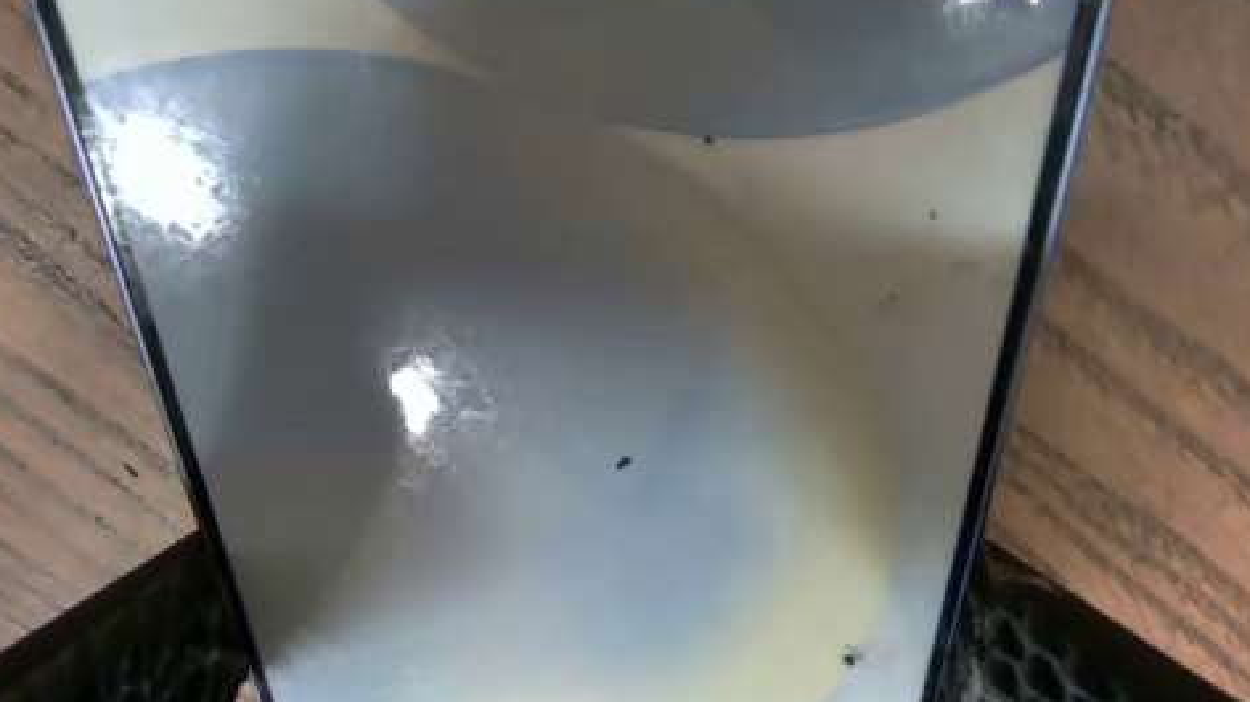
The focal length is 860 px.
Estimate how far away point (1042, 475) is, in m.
0.091
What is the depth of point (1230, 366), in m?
0.085
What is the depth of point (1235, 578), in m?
0.098
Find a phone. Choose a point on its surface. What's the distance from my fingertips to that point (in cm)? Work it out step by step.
Where the fingertips would meet: pixel (597, 579), depth ≈ 9.5 cm
Phone: pixel (578, 88), depth ≈ 6.0 cm
Ahead = object depth - fingertip depth = 6.0 - 9.5 = -3.5 cm
Right of the fingertips ≈ -0.1 cm
Down from the fingertips ≈ -4.7 cm
Distance = sqrt(ahead^2 + right^2 + down^2) = sqrt((-3.5)^2 + (-0.1)^2 + (-4.7)^2) = 5.9 cm
